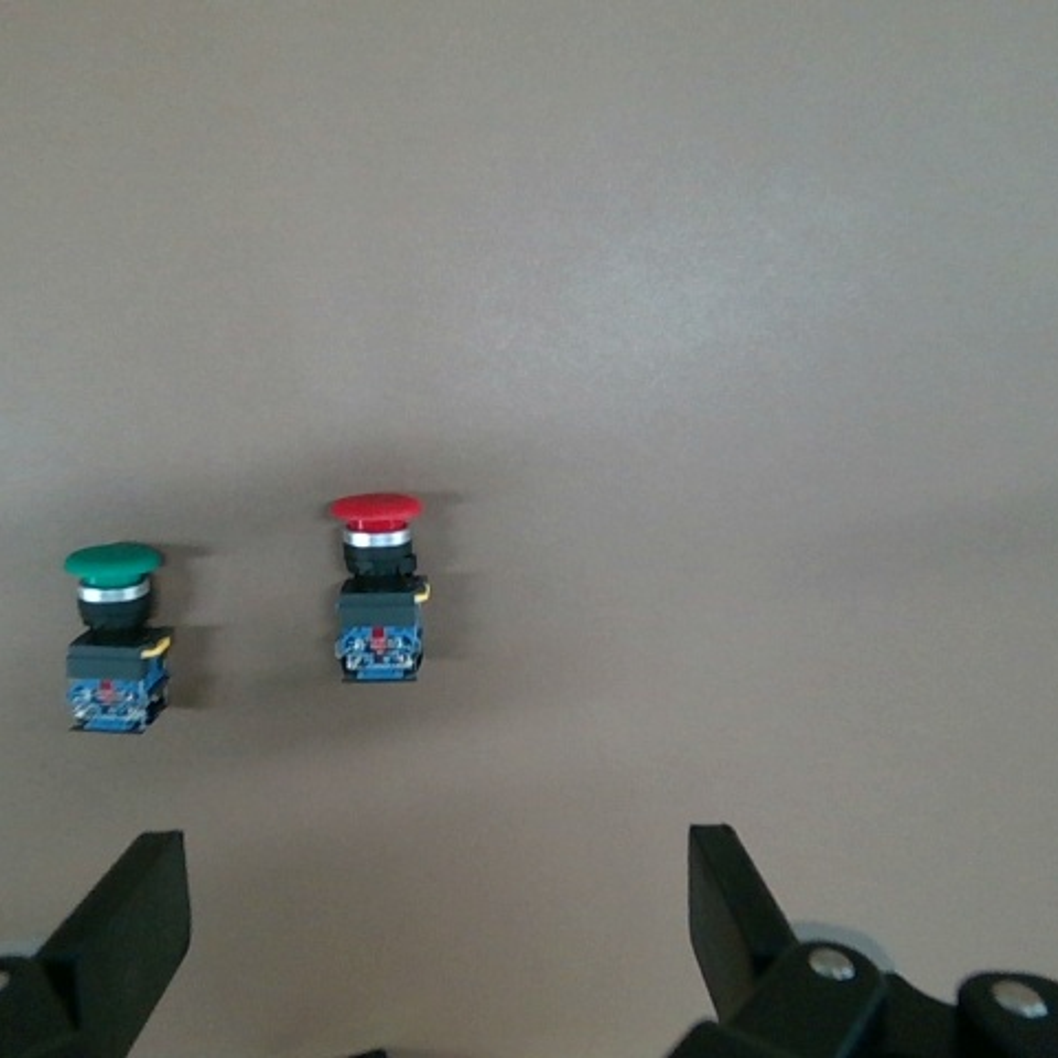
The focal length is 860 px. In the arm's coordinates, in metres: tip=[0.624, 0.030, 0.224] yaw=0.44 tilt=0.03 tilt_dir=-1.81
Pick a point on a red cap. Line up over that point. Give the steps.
Red cap: at (373, 512)
Spot straight below the gripper: (476, 593)
Gap right in the picture: about -0.042 m
Gap up in the picture: about 0.041 m
Picture right, in the arm's axes = (cos(yaw), sin(yaw)) = (cos(0.44), sin(0.44)) = (0.905, 0.426)
Picture up, in the arm's axes = (-sin(yaw), cos(yaw)) = (-0.426, 0.905)
Move = gap right * picture right + gap up * picture up = -0.042 * (0.905, 0.426) + 0.041 * (-0.426, 0.905) = (-0.055, 0.019) m
Target = tip + move = (0.624, 0.030) + (-0.055, 0.019) = (0.569, 0.049) m
Distance to move = sqrt((-0.055)^2 + 0.019^2) = 0.058 m
Already lined up (within 0.02 m)? 0.058 >= 0.02, so no
